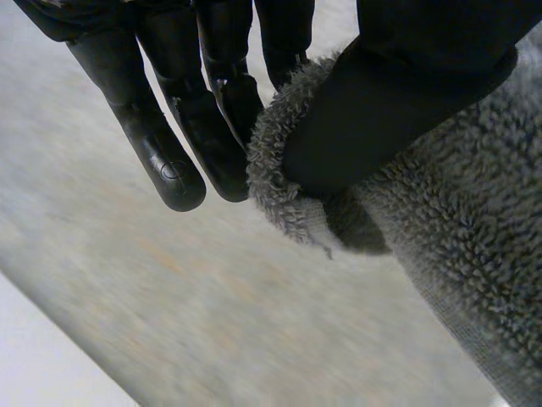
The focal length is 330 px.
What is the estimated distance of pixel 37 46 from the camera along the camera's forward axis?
2.621ft

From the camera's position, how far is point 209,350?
1.941 feet

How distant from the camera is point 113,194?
689 mm

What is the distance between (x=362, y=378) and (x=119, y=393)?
440 mm

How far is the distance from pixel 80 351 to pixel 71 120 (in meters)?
0.491

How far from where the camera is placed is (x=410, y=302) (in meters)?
0.563

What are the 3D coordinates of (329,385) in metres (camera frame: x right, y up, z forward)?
(0.096, -0.299, 0.552)

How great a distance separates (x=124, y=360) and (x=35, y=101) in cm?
61.9

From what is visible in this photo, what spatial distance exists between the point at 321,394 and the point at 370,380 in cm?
8.5

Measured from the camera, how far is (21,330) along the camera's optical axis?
62.3cm

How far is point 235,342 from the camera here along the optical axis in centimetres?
58.8

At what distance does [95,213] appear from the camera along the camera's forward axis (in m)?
0.685

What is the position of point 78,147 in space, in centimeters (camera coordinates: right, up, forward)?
(-42.5, 12.8, 72.5)

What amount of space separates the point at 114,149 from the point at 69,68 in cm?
25.4

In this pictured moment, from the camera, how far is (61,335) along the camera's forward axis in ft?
2.092

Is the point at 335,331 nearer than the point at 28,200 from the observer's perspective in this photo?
Yes

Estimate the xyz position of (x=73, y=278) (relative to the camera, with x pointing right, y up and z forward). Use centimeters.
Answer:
(-39.8, -14.5, 66.1)

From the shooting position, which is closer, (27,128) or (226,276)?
(226,276)

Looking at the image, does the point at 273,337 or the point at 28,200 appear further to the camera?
the point at 28,200

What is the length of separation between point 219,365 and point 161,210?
31.3 centimetres

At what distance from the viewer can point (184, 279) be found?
62.7 cm
